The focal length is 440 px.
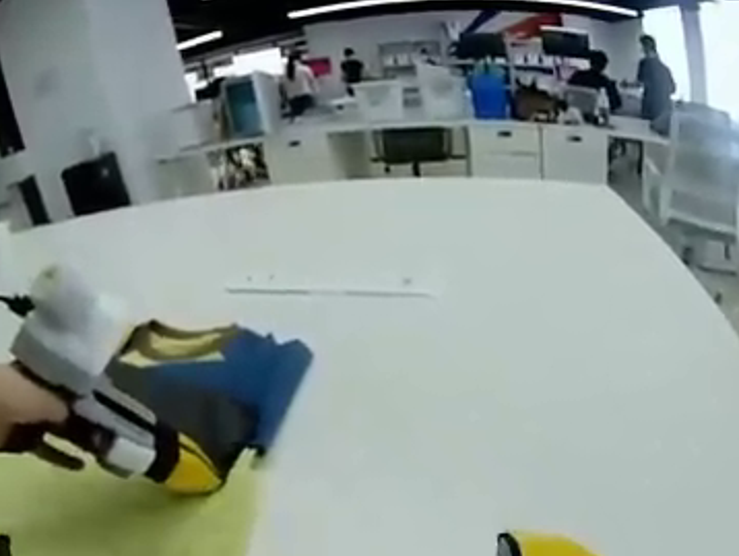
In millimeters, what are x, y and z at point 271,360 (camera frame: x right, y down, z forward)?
(-98, 83, 429)

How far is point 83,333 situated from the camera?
23.3cm

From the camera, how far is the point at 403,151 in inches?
126.45

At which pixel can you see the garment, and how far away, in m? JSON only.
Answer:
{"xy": [201, 393], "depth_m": 0.396}

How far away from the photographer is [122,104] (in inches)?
99.63

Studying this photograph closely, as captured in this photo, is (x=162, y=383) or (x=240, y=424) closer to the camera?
(x=240, y=424)

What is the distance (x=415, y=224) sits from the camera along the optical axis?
0.800 metres

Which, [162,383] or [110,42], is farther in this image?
[110,42]

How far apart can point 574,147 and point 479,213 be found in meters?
1.688

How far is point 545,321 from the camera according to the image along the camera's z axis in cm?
48.2

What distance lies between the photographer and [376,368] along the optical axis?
0.432m

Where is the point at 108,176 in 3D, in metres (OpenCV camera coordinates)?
(-1.664, -0.739, 2.482)

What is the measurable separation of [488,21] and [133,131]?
5731 millimetres

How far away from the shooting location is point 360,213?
2.886 ft

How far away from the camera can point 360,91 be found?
2.311 m

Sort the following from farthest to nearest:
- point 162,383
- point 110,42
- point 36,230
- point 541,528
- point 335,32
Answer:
1. point 335,32
2. point 110,42
3. point 36,230
4. point 162,383
5. point 541,528

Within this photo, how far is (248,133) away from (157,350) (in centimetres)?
225.8

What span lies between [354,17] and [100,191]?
18.438 ft
